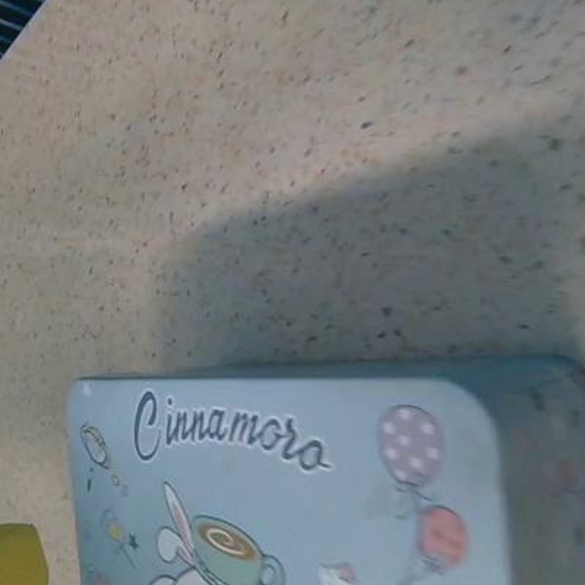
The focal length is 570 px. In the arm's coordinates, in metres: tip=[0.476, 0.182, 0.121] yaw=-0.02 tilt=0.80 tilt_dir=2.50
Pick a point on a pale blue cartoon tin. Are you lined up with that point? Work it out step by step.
Pale blue cartoon tin: at (356, 522)
Spot straight below the gripper: (431, 501)
Offset right in the picture: about -0.020 m
Offset up in the picture: about -0.008 m
Picture right, in the arm's axes = (cos(yaw), sin(yaw)) = (cos(-0.02), sin(-0.02)) = (1.000, -0.020)
Picture up, in the arm's axes = (-sin(yaw), cos(yaw)) = (0.020, 1.000)
Move = offset right * picture right + offset up * picture up = -0.020 * (1.000, -0.020) + (-0.008) * (0.020, 1.000) = (-0.020, -0.008) m
New position = tip + move = (0.476, 0.182) + (-0.020, -0.008) = (0.456, 0.174) m
Length of the move = sqrt((-0.020)^2 + (-0.008)^2) = 0.022 m
Lined up (within 0.02 m)? 0.022 >= 0.02, so no
